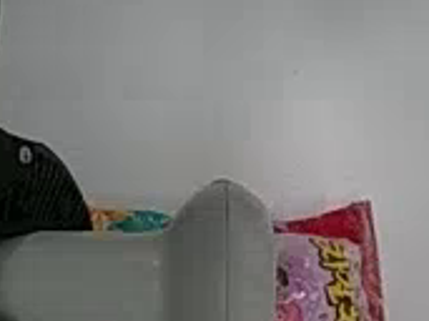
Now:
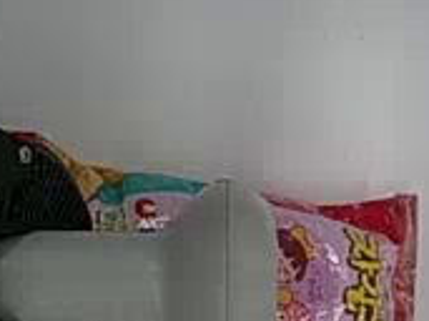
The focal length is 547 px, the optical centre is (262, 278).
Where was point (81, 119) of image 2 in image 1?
[86, 171]
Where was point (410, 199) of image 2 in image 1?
[364, 205]
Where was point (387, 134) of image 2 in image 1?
[342, 160]
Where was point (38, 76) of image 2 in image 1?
[49, 140]
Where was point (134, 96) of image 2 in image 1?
[127, 149]
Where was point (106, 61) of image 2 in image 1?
[102, 123]
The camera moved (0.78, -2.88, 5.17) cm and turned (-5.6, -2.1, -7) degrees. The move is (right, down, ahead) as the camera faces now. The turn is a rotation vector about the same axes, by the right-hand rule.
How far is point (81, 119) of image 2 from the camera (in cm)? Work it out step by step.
Match in image 1: (86, 171)
Lens distortion: small
Corrected for the turn = (86, 171) rotated by (5.6, 2.1, 7) degrees = (121, 96)
Parallax in x = 121 − 81 = 40 px
Pixels from centre = 121 − 262 = -141 px
Depth = (focal length × move right − pixels from centre × move ahead) / parallax = (547 × 0.78 − (-141) × 5.17) / 40 = (426.66 − (-728.97)) / 40 = 1155.63 / 40 = 28.9 cm
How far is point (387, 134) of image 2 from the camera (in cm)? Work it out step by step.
Match in image 1: (342, 160)
Lens distortion: small
Corrected for the turn = (342, 160) rotated by (5.6, 2.1, 7) degrees = (382, 114)
Parallax in y = 114 − 134 = -20 px
Pixels from centre = 114 − 278 = -164 px
Depth = (focal length × move down − pixels from centre × move ahead) / parallax = (547 × (-2.88) − (-164) × 5.17) / (-20) = (-1575.36 − (-847.88)) / (-20) = -727.48 / (-20) = 36.4 cm
